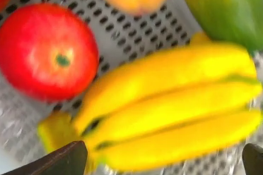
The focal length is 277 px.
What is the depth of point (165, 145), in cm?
24.5
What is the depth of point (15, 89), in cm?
22.1
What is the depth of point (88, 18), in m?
0.282
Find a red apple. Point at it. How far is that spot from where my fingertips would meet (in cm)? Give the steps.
Where the fingertips would meet: at (164, 152), depth ≈ 14.9 cm
Red apple: at (47, 51), depth ≈ 20.3 cm
Ahead = object depth - fingertip depth = 20.3 - 14.9 = 5.4 cm
Right of the fingertips ≈ -8.8 cm
Down from the fingertips ≈ -6.8 cm
Total distance = √(ahead² + right² + down²) = √(5.4² + (-8.8)² + (-6.8)²) = 12.4 cm
